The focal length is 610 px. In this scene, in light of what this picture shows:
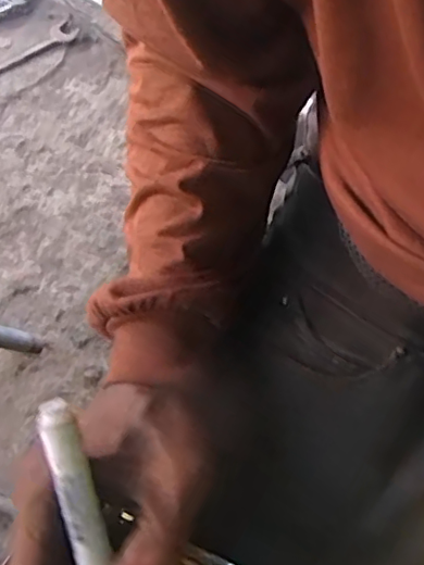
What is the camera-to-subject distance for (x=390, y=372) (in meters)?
0.336

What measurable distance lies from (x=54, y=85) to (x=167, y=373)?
58.8 cm

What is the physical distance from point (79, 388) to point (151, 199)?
0.345m

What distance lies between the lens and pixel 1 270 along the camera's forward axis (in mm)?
702

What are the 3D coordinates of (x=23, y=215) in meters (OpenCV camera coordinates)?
(-0.214, -0.078, 0.724)

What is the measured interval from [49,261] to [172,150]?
0.400 m

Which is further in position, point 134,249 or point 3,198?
point 3,198

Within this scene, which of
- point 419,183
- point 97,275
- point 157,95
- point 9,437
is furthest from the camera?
point 97,275

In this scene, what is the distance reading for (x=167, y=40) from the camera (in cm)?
31.5

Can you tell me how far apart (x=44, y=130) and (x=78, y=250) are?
0.174m

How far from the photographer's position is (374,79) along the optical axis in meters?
0.255

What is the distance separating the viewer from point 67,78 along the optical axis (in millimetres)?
796

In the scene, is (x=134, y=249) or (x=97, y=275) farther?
(x=97, y=275)

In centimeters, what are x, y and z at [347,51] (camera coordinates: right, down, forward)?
(5.7, -9.8, 24.9)

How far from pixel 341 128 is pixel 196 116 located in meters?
0.094

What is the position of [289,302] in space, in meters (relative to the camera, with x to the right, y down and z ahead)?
(0.047, 0.012, 0.359)

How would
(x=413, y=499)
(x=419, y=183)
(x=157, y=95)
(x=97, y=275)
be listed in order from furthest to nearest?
(x=97, y=275) > (x=157, y=95) > (x=413, y=499) > (x=419, y=183)

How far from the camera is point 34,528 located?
270mm

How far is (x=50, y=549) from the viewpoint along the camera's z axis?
0.271 metres

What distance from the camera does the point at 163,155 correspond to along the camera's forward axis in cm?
34.0

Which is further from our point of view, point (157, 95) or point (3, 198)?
point (3, 198)

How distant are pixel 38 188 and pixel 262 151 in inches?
17.42

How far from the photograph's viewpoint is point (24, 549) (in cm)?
26.9
